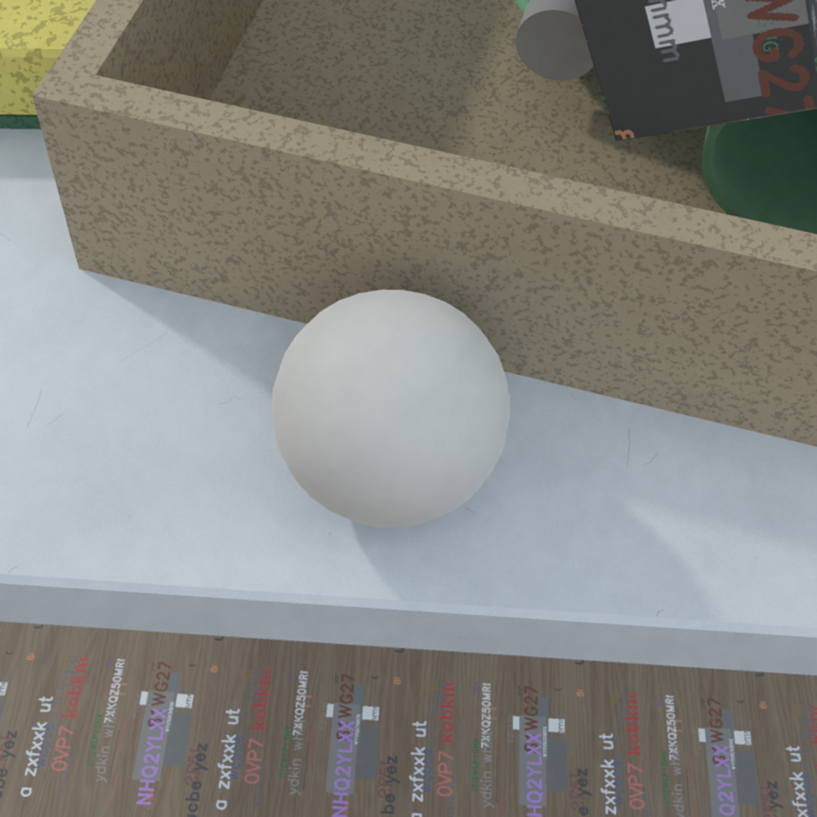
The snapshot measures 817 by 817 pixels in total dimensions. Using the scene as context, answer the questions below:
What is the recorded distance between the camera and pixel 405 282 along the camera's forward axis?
14.81 inches

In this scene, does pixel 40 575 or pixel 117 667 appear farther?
pixel 117 667

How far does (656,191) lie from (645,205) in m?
0.109

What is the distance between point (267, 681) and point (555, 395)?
720mm

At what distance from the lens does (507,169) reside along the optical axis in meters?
0.345

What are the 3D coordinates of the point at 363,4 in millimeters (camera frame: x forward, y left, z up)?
(497, 18, 162)

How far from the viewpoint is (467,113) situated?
46.3 cm

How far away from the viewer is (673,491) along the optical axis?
0.375m

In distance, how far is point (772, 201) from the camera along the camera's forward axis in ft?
1.436

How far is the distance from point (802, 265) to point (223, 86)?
237mm

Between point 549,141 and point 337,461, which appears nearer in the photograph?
point 337,461

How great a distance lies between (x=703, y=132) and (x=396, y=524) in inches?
8.48

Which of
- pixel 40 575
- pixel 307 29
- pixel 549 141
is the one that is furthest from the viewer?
pixel 307 29

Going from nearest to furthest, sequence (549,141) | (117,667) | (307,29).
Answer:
(549,141), (307,29), (117,667)

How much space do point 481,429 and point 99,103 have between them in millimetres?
145

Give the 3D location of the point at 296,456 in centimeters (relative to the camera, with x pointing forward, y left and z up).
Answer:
(33.0, 3.0, -1.3)

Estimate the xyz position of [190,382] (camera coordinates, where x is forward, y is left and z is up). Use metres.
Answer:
(0.391, 0.069, 0.008)

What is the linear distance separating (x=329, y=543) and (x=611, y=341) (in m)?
0.104

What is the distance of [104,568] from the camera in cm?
35.3

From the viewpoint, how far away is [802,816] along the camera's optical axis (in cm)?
100.5

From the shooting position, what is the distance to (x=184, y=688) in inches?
41.20

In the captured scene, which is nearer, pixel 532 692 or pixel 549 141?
pixel 549 141

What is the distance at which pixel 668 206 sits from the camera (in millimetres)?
339
